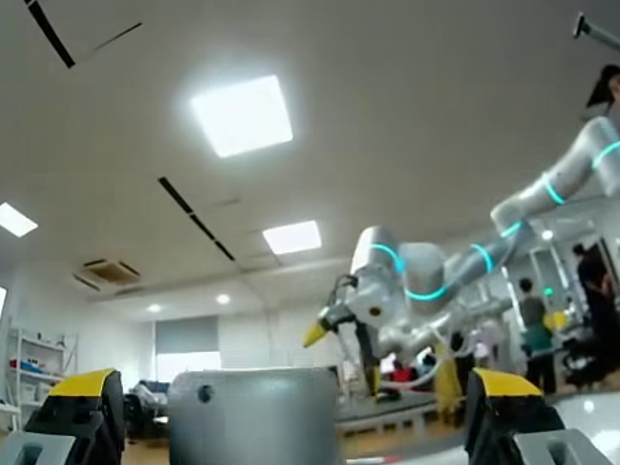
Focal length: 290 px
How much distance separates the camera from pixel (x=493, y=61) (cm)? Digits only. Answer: 162.1
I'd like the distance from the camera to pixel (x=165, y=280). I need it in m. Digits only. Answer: 3.985
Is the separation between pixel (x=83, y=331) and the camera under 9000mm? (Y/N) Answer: Y
